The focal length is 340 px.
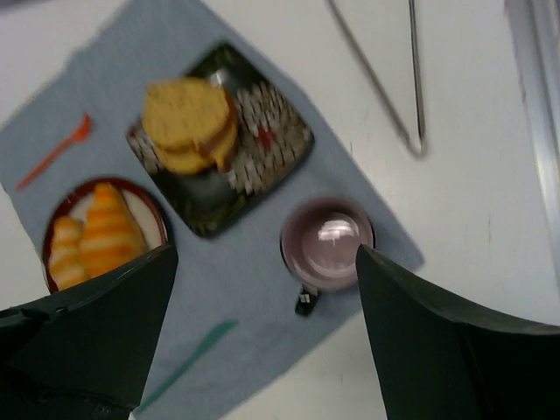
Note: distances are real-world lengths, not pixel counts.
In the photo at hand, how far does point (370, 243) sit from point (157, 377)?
1.089ft

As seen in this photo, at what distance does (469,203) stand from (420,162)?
0.068m

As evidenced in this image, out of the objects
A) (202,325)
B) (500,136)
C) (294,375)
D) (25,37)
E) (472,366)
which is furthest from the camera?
(25,37)

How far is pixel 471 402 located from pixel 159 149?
430 millimetres

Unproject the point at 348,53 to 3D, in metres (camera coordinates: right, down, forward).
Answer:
(0.083, -0.197, 0.415)

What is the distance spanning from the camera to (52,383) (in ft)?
0.233

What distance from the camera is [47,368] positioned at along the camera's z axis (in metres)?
0.069

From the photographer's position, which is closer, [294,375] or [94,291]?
[94,291]

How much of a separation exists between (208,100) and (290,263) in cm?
21.5

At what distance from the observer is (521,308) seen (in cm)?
34.6

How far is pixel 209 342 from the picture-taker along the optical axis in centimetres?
42.7

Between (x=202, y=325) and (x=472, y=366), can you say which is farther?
(x=202, y=325)

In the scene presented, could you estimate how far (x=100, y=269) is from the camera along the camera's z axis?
41.8cm

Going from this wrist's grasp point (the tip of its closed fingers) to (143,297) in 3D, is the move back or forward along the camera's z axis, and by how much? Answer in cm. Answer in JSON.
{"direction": "back", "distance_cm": 3.3}

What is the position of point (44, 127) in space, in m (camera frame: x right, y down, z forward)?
(-0.368, -0.137, 0.528)

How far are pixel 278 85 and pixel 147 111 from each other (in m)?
0.164

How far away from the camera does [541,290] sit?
1.126 feet

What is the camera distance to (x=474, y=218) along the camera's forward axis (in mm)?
365

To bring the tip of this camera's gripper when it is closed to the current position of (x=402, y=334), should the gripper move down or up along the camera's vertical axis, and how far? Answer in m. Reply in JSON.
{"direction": "down", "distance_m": 0.017}

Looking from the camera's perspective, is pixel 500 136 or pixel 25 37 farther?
pixel 25 37

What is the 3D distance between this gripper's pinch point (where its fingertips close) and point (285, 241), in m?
0.187

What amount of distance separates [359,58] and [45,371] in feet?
1.418

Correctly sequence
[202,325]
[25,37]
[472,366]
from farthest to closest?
1. [25,37]
2. [202,325]
3. [472,366]

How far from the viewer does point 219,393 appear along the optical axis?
0.420 m

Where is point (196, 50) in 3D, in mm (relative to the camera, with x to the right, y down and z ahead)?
(-115, -226, 466)

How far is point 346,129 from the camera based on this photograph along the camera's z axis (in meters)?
0.408

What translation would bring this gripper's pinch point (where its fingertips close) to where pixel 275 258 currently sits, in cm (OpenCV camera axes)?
(0.0, 3.6, 26.5)
